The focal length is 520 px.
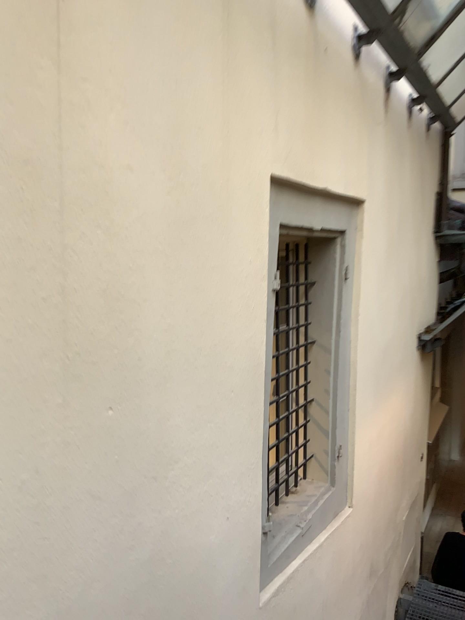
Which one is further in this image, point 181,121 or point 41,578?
point 181,121

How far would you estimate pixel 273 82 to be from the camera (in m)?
1.75

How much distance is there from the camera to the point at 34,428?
983mm

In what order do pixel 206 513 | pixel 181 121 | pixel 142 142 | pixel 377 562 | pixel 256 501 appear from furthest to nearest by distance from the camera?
pixel 377 562 → pixel 256 501 → pixel 206 513 → pixel 181 121 → pixel 142 142

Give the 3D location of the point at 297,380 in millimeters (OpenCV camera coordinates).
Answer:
(327, 365, 2617)

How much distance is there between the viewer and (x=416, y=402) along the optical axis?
171 inches

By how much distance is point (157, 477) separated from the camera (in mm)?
1342

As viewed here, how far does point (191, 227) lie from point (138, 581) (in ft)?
2.99

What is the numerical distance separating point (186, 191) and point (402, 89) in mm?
2296

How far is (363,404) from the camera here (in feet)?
10.0

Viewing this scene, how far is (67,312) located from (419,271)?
3715 mm

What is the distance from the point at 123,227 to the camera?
1153 millimetres

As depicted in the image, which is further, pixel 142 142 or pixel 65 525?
pixel 142 142

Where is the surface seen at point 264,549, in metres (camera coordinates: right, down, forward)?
(0.13, 1.00, 2.14)

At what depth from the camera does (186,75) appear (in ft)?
4.31

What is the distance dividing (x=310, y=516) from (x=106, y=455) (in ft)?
5.58

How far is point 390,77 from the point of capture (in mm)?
2879

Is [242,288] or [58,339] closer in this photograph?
[58,339]

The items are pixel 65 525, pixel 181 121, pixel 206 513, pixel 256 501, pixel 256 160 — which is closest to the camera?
pixel 65 525

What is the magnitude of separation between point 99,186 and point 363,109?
1976 millimetres

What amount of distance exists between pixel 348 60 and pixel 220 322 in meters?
1.55

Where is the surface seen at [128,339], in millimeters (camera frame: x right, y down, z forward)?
(-243, 72, 1195)

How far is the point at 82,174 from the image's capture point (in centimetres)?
104
